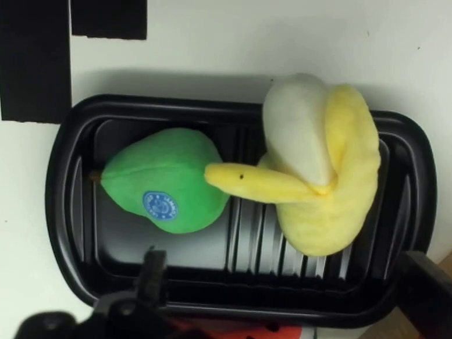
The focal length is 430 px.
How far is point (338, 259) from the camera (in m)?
0.319
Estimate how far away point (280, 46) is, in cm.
28.0
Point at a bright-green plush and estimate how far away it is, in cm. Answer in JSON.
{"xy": [171, 180], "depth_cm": 24.6}
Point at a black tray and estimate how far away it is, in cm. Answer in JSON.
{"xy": [189, 259], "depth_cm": 32.5}
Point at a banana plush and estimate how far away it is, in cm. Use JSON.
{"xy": [326, 227], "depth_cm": 24.1}
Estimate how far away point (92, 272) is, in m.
0.320
